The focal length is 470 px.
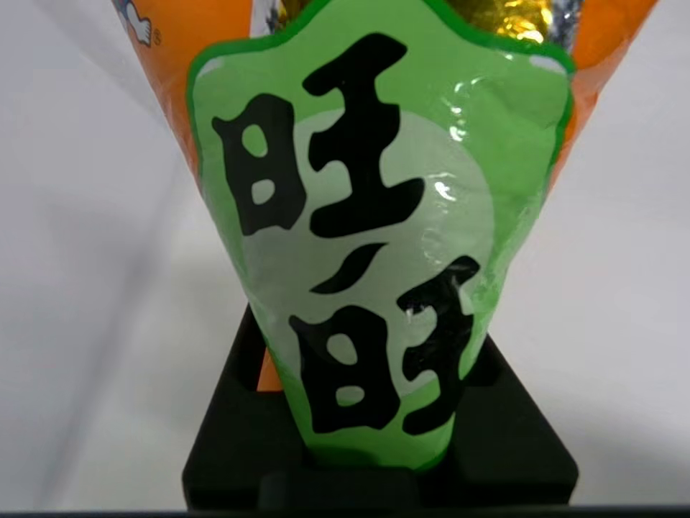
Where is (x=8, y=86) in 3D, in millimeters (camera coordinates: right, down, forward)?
(-241, -123, 316)

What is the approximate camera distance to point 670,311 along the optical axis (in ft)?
1.004

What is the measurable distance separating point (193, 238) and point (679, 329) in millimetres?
399

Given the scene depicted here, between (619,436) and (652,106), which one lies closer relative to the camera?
(619,436)

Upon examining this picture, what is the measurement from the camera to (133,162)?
398 mm

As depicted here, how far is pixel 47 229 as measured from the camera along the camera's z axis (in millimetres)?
340

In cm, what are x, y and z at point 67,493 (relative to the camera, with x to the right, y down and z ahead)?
(-25.0, 21.1, 39.5)

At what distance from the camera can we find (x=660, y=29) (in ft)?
1.239

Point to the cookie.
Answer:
[374, 245]

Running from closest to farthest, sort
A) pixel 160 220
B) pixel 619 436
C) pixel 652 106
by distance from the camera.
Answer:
pixel 619 436, pixel 652 106, pixel 160 220

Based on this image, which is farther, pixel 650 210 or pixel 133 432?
pixel 133 432

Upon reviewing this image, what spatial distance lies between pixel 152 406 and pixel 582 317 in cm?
35.4

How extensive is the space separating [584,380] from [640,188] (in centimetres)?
14.3

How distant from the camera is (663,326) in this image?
305 mm

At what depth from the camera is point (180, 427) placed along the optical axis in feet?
1.271

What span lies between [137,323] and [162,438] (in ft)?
0.361

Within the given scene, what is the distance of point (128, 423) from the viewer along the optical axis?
0.404m

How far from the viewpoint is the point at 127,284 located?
0.410 m
